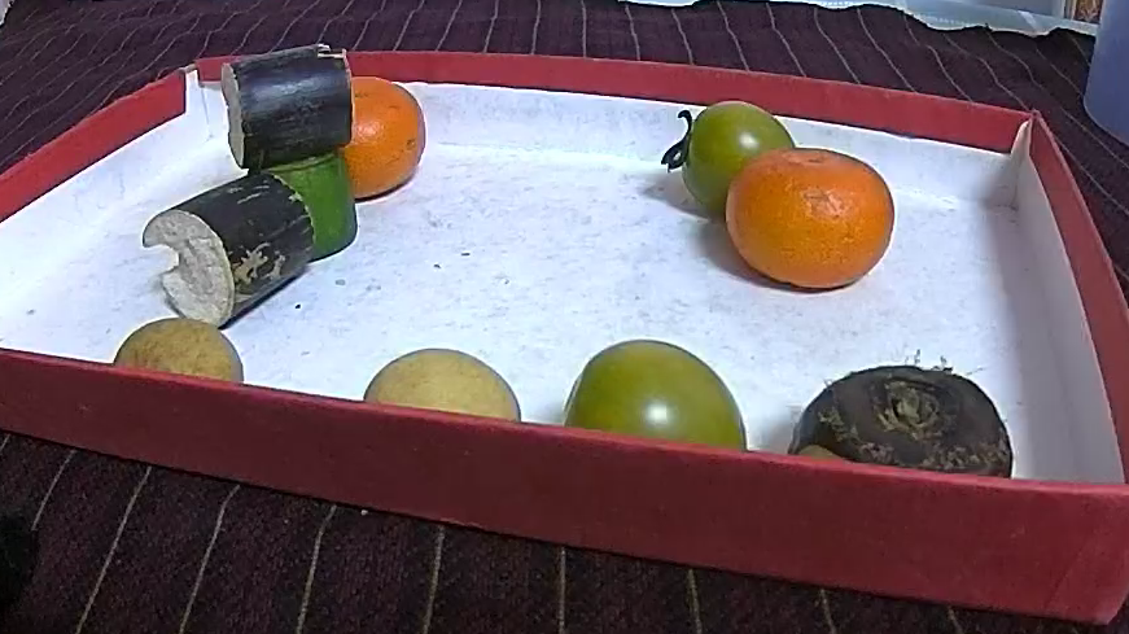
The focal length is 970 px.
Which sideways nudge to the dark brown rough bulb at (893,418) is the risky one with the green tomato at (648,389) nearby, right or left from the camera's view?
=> Left.
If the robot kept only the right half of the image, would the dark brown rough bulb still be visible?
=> Yes.
